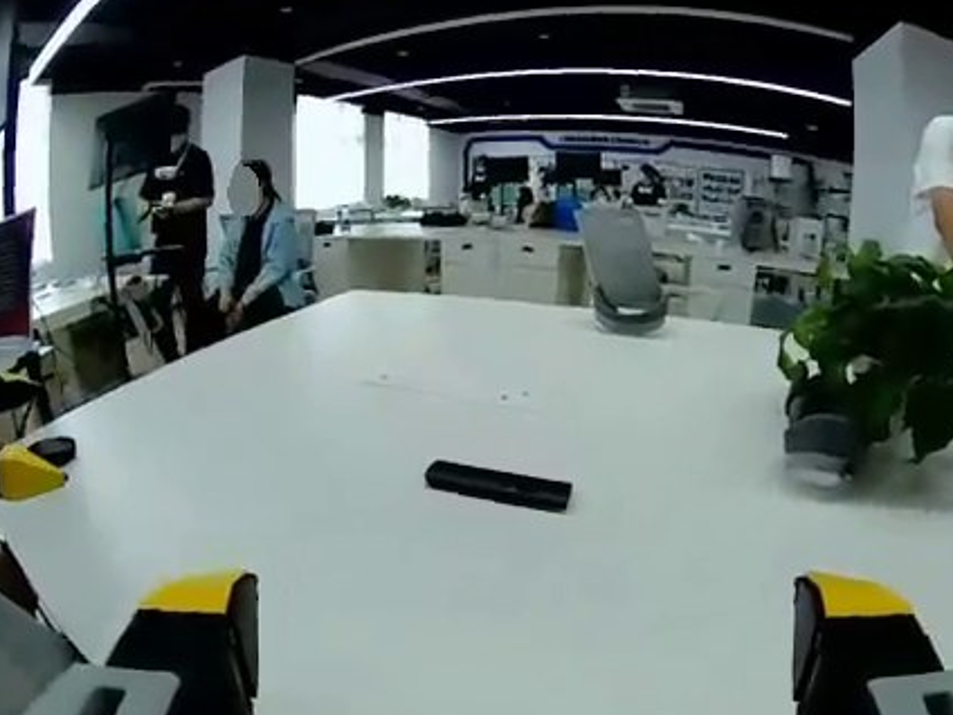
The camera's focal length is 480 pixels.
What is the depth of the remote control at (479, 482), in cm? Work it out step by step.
Physical span: about 15.1 cm
Edge pixels: (425, 473), (569, 499)
Span in pixels = sqrt((569 - 425)^2 + (499 - 473)^2) = 146 px
Depth = focal length * physical span / span in pixels = 480 * 15.1 / 146 = 49.6 cm
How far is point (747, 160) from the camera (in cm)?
452.9
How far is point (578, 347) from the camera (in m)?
0.908
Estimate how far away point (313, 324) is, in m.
1.039
